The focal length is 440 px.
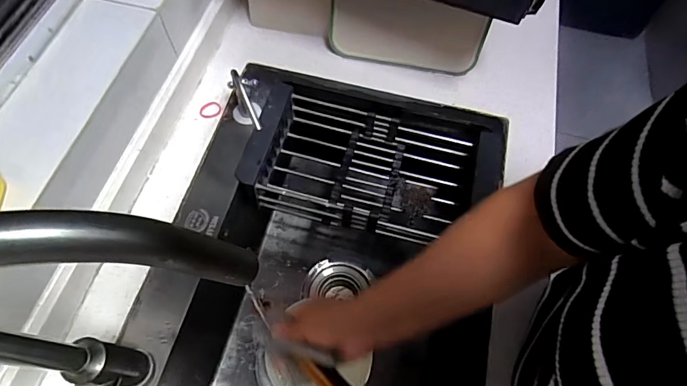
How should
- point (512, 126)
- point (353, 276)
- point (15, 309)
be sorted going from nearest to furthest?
point (15, 309)
point (512, 126)
point (353, 276)

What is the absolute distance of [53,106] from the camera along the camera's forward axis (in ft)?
1.75

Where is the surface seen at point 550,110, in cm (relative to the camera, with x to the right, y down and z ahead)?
(31.6, -12.6, 66.8)

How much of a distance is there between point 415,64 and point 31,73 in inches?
20.89

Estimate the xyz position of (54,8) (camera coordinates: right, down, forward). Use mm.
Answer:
(-370, -235, 558)

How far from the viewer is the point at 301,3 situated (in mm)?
673

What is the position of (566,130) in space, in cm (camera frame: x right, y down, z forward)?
(102.5, -28.9, 200.4)

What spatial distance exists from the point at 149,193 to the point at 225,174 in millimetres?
182

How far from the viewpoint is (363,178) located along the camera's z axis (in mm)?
720

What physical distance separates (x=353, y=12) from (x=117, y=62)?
1.089 ft

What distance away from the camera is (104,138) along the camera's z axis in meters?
0.63

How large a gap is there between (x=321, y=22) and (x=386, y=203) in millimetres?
308

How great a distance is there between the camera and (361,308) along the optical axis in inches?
16.98

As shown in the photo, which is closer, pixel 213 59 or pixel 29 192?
pixel 29 192

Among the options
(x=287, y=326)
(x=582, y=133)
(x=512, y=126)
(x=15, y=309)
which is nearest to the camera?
(x=287, y=326)

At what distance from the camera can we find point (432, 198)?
707 millimetres

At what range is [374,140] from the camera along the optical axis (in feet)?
2.44

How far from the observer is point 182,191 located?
24.54 inches

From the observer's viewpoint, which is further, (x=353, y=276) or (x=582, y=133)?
(x=582, y=133)

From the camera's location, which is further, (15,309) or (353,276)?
(353,276)

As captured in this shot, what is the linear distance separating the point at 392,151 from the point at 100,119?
44.9 centimetres

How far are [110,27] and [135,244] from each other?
1.636 feet

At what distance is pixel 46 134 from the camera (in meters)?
0.52
